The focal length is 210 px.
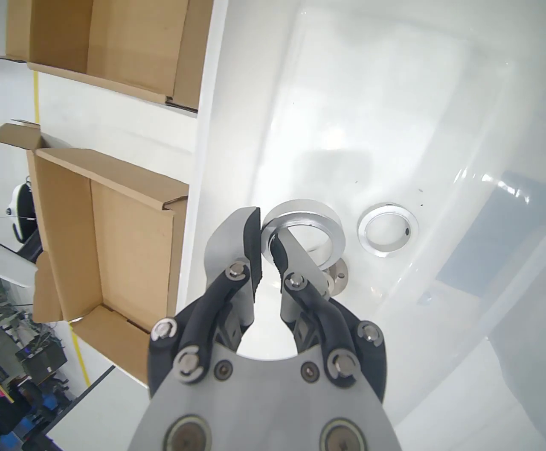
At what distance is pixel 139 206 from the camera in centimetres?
28.0

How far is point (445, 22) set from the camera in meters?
0.13

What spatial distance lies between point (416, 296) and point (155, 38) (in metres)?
0.38

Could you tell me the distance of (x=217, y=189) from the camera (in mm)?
234

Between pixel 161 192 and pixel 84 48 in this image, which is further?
pixel 84 48

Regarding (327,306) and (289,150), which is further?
(289,150)

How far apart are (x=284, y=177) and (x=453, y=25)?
0.17 m

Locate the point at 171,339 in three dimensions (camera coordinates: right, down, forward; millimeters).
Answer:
(-32, 38, 68)

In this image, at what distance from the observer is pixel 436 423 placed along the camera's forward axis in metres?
0.25

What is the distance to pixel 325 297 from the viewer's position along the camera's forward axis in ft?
0.28

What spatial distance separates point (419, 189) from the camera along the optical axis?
0.563 ft

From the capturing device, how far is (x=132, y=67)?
219 mm

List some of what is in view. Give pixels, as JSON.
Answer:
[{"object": "metal ring", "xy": [337, 233]}]

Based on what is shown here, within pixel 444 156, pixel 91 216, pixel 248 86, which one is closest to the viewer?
pixel 444 156

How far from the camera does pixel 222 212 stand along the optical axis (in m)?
0.24

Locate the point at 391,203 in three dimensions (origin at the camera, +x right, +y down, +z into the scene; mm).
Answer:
(114, -22, 182)

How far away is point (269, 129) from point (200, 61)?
78 millimetres

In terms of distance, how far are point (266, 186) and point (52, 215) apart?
1.031 ft
